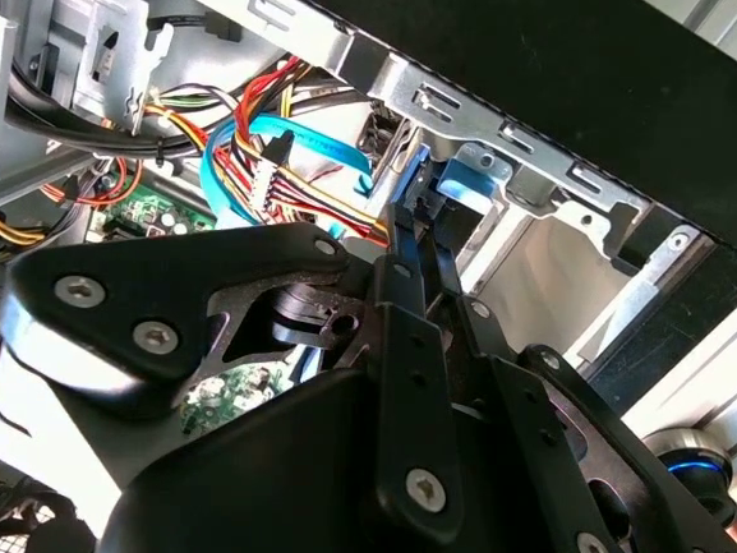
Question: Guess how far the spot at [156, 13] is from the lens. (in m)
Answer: 0.270 metres

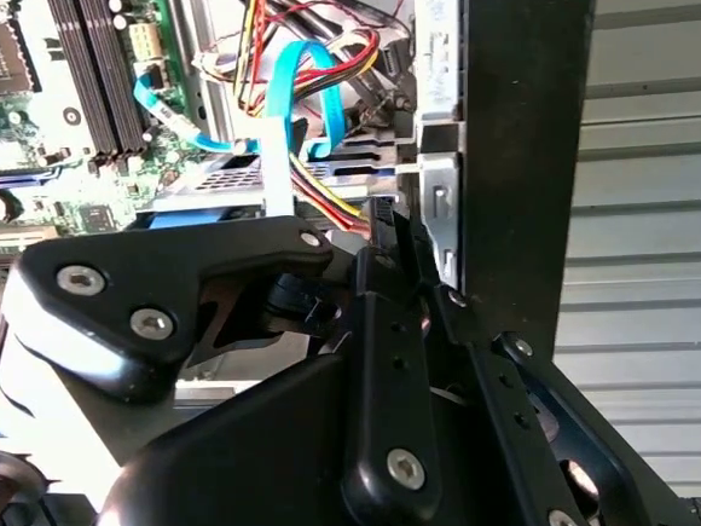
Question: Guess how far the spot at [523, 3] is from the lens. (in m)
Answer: 0.130 metres

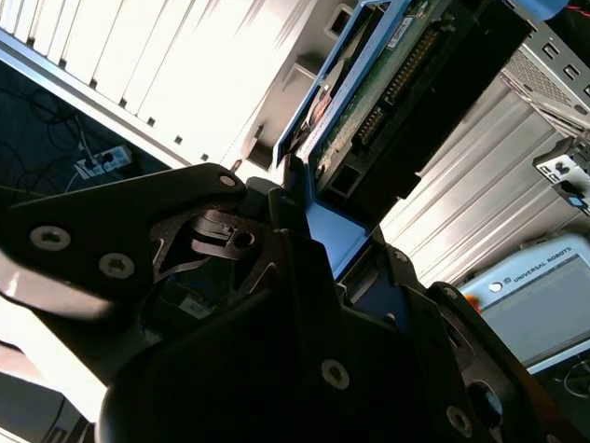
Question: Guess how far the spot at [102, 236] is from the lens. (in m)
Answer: 0.074 metres

